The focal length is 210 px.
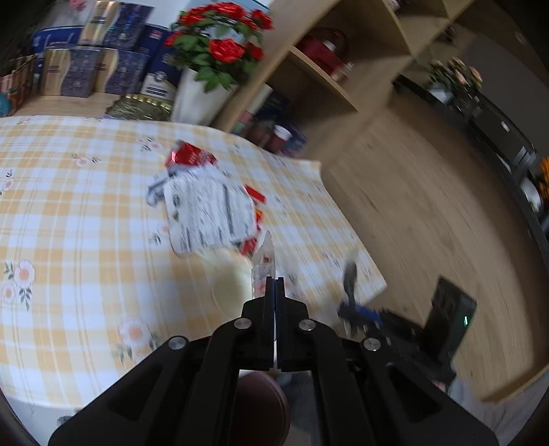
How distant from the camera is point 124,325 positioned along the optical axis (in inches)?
7.08

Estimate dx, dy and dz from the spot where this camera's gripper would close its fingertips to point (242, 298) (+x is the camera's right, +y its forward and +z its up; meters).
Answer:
(-0.047, 0.180, -0.073)

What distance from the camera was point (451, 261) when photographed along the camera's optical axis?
548mm

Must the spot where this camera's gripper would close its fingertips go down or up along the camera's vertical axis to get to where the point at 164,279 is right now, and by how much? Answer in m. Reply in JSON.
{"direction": "down", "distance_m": 0.034}

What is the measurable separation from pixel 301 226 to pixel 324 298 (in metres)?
0.204

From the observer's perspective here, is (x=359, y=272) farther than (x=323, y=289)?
Yes

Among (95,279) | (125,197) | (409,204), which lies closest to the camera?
(95,279)

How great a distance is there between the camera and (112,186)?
272 mm

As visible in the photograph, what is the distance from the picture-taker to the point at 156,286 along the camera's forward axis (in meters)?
0.238

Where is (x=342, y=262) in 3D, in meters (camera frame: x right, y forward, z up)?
(0.196, 0.568, -0.099)

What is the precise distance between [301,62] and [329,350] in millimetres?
709

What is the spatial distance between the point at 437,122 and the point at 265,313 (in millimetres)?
926

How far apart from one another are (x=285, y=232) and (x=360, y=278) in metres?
0.279

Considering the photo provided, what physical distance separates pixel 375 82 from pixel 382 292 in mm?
859

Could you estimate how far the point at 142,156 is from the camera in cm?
35.6

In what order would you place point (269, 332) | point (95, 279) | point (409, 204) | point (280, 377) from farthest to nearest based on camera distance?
point (409, 204) > point (280, 377) > point (95, 279) > point (269, 332)

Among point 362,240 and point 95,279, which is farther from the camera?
point 362,240

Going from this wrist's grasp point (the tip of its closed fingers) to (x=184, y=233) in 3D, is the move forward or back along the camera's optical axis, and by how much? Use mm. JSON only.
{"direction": "forward", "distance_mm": 150}

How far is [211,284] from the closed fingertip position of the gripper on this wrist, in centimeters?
19.3

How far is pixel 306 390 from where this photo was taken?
40.6 cm

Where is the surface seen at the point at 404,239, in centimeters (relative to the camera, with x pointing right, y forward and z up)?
(49.9, 69.2, -4.5)

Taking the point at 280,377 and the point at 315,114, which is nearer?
the point at 280,377

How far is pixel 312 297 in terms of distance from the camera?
15.89 inches

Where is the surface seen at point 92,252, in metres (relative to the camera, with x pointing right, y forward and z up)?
(-0.235, 0.199, -0.032)

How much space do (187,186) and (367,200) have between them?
0.739 metres

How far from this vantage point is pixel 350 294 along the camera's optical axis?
0.729ft

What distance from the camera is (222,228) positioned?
33.3 cm
